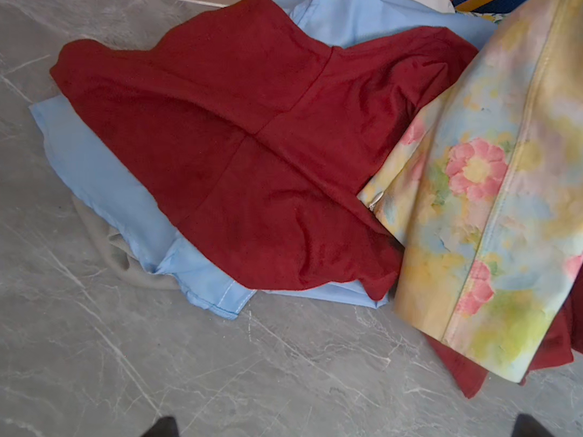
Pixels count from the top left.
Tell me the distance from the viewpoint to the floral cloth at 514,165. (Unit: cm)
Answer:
22.8
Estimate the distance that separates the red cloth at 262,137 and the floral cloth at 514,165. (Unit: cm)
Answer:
18.1
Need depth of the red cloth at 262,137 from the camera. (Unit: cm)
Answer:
27.9
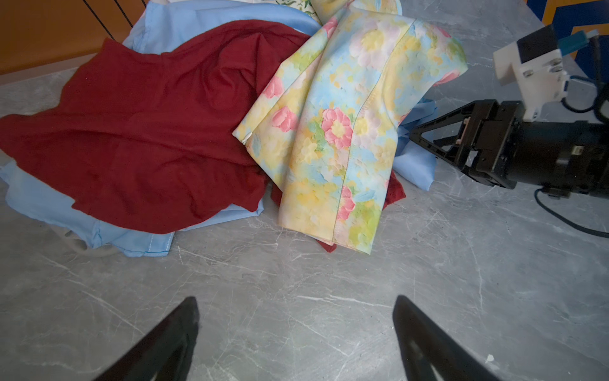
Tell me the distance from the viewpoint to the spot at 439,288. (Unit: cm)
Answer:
28.7
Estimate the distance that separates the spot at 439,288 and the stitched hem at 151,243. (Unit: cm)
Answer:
37.2
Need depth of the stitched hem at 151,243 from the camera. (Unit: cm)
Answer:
25.4
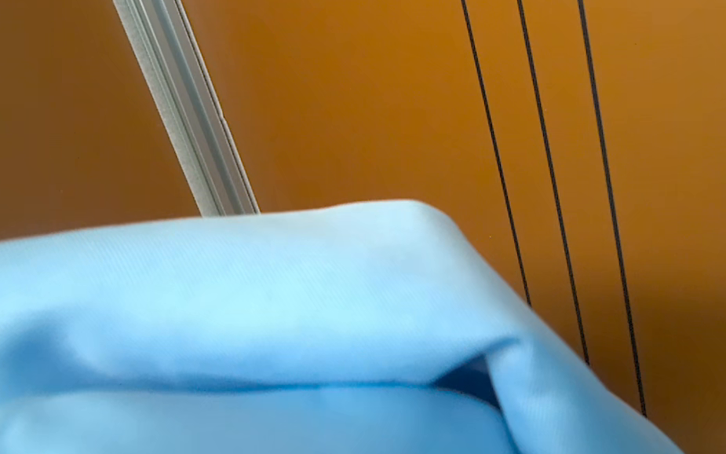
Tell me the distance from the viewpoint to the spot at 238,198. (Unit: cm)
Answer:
58.8
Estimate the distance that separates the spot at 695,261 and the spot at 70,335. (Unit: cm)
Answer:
29.7
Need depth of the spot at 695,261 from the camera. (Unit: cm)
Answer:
27.2
